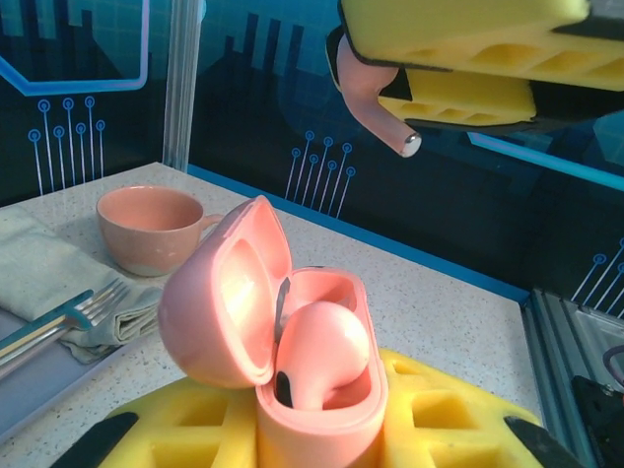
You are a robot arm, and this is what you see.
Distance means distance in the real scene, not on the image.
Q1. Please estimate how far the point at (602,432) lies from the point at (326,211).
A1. about 0.506 meters

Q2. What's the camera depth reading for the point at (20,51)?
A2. about 0.470 meters

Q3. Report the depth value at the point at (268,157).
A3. about 0.741 meters

